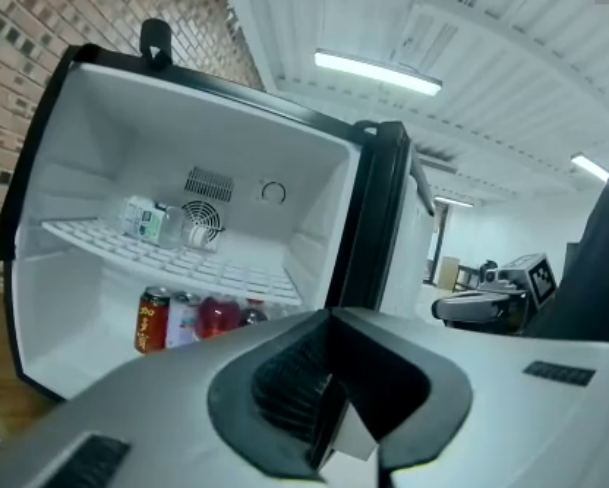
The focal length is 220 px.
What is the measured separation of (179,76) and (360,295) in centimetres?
32.5

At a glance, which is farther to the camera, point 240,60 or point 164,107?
point 240,60

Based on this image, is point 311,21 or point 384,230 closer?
point 384,230

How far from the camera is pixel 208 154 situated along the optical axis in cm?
38.2

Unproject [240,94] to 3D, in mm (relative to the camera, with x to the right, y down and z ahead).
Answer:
(-76, -165, 209)

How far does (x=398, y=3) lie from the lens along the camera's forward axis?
87.8cm

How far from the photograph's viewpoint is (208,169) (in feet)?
1.320

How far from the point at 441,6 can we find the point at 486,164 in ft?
10.528

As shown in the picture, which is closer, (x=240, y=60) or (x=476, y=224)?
(x=240, y=60)

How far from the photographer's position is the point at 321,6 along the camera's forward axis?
1.244 m

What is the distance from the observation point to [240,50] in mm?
1447

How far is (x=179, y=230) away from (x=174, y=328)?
0.161 metres

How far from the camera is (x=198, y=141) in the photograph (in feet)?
1.115

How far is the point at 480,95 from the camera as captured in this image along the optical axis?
167.7cm

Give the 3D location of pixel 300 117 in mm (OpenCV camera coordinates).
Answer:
(-6, -146, 229)

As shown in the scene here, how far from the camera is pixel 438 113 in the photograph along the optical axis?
232.9 centimetres

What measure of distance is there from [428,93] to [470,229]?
3751 mm

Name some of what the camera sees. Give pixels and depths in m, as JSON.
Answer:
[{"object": "open fridge", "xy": [293, 188], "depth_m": 0.440}]
